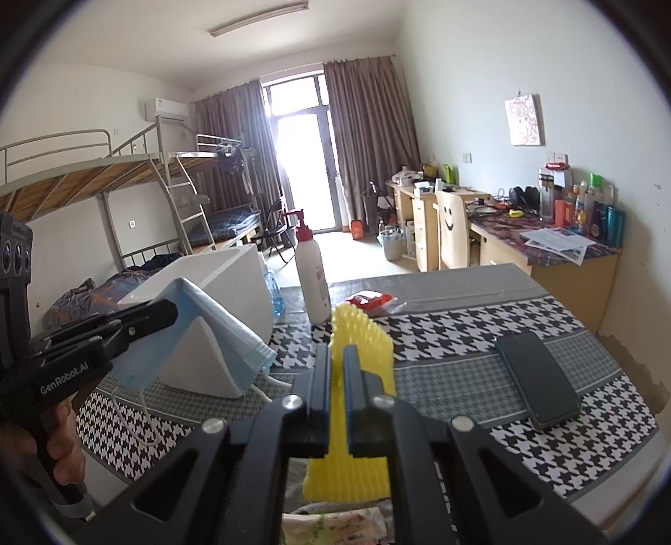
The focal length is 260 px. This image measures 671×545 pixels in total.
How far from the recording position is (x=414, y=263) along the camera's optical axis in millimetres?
2490

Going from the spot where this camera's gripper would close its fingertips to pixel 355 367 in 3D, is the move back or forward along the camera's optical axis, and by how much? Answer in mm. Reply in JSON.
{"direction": "back", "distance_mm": 30}

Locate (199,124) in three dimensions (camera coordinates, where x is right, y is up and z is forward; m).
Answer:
(-2.222, 2.623, 3.145)

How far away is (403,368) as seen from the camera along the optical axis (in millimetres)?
320

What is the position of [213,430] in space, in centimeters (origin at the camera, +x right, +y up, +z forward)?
(-3.5, -4.2, 6.0)

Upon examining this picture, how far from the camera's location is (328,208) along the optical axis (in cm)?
387.0

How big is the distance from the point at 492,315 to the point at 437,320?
4.07 inches

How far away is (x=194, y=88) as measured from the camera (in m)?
2.833

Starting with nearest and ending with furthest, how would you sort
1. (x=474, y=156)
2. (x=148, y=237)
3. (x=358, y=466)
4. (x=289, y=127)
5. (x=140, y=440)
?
(x=358, y=466) → (x=140, y=440) → (x=474, y=156) → (x=148, y=237) → (x=289, y=127)

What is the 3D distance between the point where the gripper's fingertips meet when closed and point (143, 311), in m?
0.126

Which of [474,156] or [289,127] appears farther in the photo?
[289,127]

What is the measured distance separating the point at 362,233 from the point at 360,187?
714 mm

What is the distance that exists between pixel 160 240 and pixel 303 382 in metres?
3.434

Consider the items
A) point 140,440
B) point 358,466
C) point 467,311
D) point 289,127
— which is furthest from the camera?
point 289,127

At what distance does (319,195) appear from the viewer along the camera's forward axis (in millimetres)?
3790

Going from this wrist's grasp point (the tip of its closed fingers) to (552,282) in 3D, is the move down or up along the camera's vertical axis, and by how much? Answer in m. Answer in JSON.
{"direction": "up", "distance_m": 0.045}

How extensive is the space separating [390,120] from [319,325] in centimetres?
368.2

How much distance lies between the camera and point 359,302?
45.6 centimetres

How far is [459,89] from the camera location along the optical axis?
4.898 feet

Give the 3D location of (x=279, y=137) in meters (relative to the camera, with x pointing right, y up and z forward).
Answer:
(-0.862, 2.264, 3.404)

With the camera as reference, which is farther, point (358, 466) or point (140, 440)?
point (140, 440)

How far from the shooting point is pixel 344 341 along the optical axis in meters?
0.135

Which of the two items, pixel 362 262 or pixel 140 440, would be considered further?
pixel 362 262

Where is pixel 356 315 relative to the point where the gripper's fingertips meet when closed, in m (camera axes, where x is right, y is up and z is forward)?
(0.011, 0.019, 0.022)

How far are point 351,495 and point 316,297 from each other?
35.3 centimetres

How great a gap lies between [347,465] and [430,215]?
1835 millimetres

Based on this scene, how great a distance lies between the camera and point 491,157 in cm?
142.8
